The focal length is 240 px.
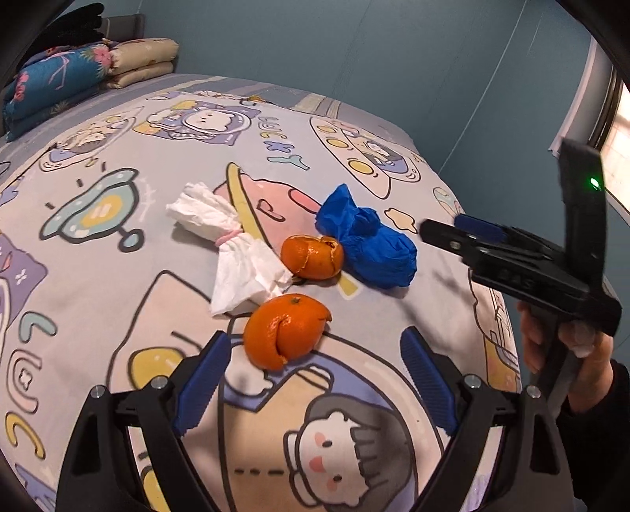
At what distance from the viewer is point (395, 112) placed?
122.5 cm

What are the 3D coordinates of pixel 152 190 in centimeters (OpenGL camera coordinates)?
(-20.4, 9.7, -24.3)

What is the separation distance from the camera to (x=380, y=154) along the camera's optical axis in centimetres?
48.6

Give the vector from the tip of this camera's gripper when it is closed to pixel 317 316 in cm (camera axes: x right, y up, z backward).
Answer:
(0.2, 0.0, -3.8)

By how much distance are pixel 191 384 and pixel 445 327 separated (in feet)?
0.78

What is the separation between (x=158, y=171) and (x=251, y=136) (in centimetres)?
20.4

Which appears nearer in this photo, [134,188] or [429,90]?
[134,188]

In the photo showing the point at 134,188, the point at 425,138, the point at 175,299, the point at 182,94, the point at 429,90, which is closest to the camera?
the point at 175,299

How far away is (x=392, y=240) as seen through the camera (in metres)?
0.22

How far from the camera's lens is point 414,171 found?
0.49 m

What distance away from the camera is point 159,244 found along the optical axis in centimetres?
20.0

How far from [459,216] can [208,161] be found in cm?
34.0

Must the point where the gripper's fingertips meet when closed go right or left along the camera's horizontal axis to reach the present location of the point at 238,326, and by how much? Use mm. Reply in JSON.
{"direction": "left", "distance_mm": 58}

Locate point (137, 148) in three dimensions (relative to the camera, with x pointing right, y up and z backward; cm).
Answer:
(-30.0, 20.0, -28.8)

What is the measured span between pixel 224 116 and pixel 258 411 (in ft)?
1.87

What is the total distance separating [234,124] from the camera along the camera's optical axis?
0.43 meters

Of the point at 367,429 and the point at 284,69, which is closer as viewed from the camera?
the point at 367,429

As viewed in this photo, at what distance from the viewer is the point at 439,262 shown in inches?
11.37

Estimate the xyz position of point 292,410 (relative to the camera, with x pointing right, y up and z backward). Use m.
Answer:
(-0.016, -0.097, -0.143)

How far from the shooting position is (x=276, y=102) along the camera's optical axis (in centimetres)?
82.2

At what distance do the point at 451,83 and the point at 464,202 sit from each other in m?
0.79

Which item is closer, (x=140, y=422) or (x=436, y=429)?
(x=140, y=422)

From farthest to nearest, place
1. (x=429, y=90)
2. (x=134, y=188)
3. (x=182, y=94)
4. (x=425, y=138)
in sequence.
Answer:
(x=425, y=138) → (x=429, y=90) → (x=182, y=94) → (x=134, y=188)

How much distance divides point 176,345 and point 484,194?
4.095ft

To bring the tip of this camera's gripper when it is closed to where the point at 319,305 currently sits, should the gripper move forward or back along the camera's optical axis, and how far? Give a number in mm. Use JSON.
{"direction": "forward", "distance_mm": 47}

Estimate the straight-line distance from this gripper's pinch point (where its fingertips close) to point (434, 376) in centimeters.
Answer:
7.0

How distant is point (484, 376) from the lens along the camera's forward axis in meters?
0.19
